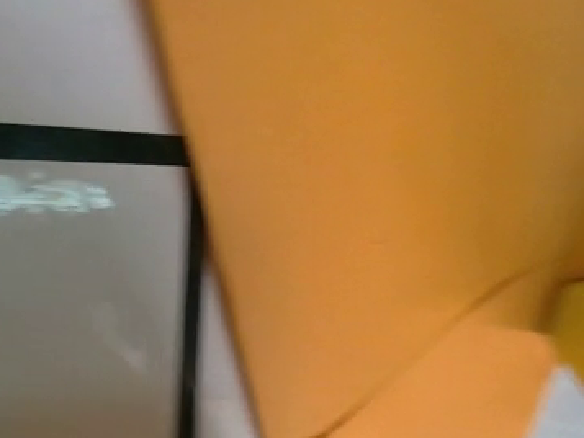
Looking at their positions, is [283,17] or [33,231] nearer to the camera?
[33,231]

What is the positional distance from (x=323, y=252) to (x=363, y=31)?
0.036m

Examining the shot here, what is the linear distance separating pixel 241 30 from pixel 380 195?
38mm

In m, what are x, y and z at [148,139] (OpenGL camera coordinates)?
(-0.018, 0.010, -0.082)

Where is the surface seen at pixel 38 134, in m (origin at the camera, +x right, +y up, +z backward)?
(-0.029, 0.010, -0.072)

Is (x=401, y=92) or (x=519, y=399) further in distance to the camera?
(x=519, y=399)

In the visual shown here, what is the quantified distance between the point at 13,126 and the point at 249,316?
0.144 ft

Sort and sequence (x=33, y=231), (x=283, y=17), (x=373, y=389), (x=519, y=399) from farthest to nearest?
(x=519, y=399)
(x=373, y=389)
(x=283, y=17)
(x=33, y=231)

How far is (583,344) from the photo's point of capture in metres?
0.142

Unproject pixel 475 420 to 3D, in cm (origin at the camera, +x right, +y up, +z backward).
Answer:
(4.0, -4.5, -14.5)

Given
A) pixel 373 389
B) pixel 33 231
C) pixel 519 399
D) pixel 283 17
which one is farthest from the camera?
pixel 519 399

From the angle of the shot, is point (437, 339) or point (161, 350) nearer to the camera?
point (161, 350)

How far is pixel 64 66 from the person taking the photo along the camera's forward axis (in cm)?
7.3

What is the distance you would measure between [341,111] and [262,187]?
1.9 cm

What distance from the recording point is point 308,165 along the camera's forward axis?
10.1cm

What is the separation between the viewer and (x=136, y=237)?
82mm

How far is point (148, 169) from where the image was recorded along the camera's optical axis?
0.270 feet

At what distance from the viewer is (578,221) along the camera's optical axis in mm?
162

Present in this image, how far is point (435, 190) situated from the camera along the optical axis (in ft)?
0.405

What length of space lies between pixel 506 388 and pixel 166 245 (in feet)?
0.328

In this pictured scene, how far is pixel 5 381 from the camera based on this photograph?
0.235 feet

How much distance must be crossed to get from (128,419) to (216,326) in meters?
0.018

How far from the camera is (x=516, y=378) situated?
15.4cm
